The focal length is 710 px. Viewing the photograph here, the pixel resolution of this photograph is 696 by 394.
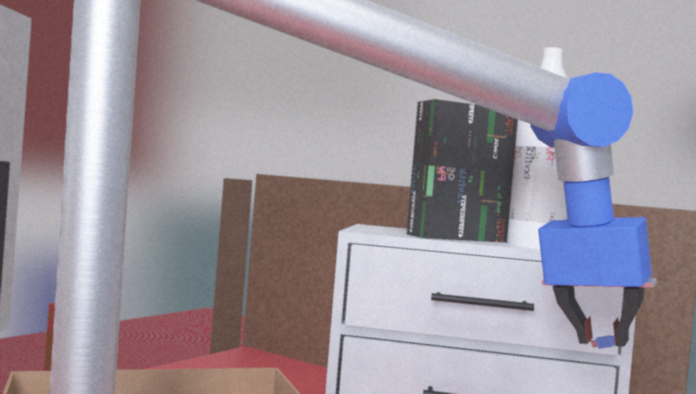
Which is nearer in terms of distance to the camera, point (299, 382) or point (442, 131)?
point (442, 131)

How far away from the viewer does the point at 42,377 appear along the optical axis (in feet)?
3.25

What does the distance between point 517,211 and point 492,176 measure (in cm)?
7.3

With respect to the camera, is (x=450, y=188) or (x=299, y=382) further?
(x=299, y=382)

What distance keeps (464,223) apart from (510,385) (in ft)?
0.83

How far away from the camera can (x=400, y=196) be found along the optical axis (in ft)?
6.04

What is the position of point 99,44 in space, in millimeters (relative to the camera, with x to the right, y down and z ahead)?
(-223, -136, 634)

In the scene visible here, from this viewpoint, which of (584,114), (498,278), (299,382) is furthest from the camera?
(299,382)

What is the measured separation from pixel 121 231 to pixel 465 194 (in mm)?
604

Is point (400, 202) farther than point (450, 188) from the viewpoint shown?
Yes

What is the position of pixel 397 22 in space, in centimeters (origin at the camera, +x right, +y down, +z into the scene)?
(4.8, -17.0, 68.9)

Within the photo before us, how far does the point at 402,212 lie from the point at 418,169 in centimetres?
72.4

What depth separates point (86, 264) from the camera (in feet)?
2.10

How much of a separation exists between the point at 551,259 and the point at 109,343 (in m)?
0.47

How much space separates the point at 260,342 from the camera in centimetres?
208.9

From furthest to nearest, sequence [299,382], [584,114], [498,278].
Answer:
[299,382] > [498,278] > [584,114]

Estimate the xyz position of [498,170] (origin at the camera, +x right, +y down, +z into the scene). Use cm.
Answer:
(24.1, -4.3, 113.3)

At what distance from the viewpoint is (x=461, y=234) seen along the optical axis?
1.11 meters

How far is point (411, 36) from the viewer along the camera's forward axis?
69.0 centimetres

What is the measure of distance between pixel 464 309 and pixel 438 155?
0.24m

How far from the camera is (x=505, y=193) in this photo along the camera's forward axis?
114.0 centimetres

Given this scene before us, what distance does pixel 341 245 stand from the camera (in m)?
1.09

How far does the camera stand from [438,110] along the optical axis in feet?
3.57
